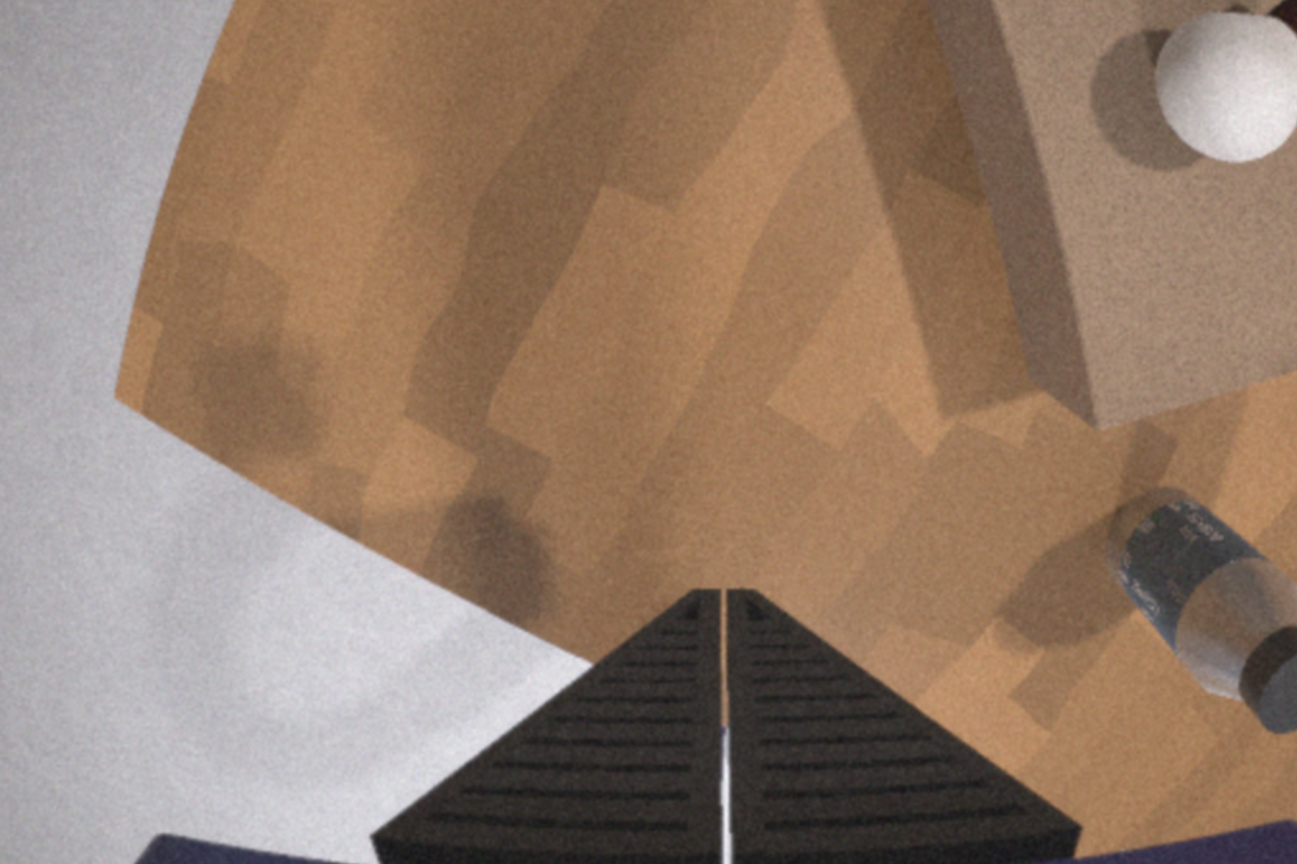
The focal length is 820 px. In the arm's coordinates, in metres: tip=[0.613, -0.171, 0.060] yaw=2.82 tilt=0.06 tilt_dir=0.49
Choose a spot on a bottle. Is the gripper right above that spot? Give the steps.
Bottle: at (1221, 607)
Where the gripper would land: (740, 405)
Error right in the image: about 0.146 m
Error up in the image: about -0.038 m
Image right, in the arm's axes = (cos(yaw), sin(yaw)) = (cos(2.82), sin(2.82)) = (-0.949, 0.316)
Image up, in the arm's axes = (-sin(yaw), cos(yaw)) = (-0.316, -0.949)
Move = error right * image right + error up * image up = 0.146 * (-0.949, 0.316) + (-0.038) * (-0.316, -0.949) = (-0.127, 0.082) m
Goal = tip + move = (0.613, -0.171) + (-0.127, 0.082) = (0.486, -0.089) m
Distance to move = sqrt((-0.127)^2 + 0.082^2) = 0.151 m
Lined up (within 0.02 m)? 0.151 >= 0.02, so no
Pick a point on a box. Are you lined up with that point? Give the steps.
Box: at (1096, 161)
Where the gripper would land: (740, 405)
Error right in the image: about 0.093 m
Error up in the image: about 0.085 m
Image right, in the arm's axes = (cos(yaw), sin(yaw)) = (cos(2.82), sin(2.82)) = (-0.949, 0.316)
Image up, in the arm's axes = (-sin(yaw), cos(yaw)) = (-0.316, -0.949)
Move = error right * image right + error up * image up = 0.093 * (-0.949, 0.316) + 0.085 * (-0.316, -0.949) = (-0.115, -0.051) m
Goal = tip + move = (0.613, -0.171) + (-0.115, -0.051) = (0.498, -0.222) m
Distance to move = sqrt((-0.115)^2 + (-0.051)^2) = 0.126 m
Lined up (within 0.02 m)? 0.126 >= 0.02, so no
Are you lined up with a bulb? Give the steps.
Bulb: at (1242, 75)
Where the gripper would land: (740, 405)
Error right in the image: about 0.114 m
Error up in the image: about 0.107 m
Image right, in the arm's axes = (cos(yaw), sin(yaw)) = (cos(2.82), sin(2.82)) = (-0.949, 0.316)
Image up, in the arm's axes = (-sin(yaw), cos(yaw)) = (-0.316, -0.949)
Move = error right * image right + error up * image up = 0.114 * (-0.949, 0.316) + 0.107 * (-0.316, -0.949) = (-0.142, -0.066) m
Goal = tip + move = (0.613, -0.171) + (-0.142, -0.066) = (0.471, -0.237) m
Distance to move = sqrt((-0.142)^2 + (-0.066)^2) = 0.157 m
Lined up (within 0.02 m)? 0.157 >= 0.02, so no
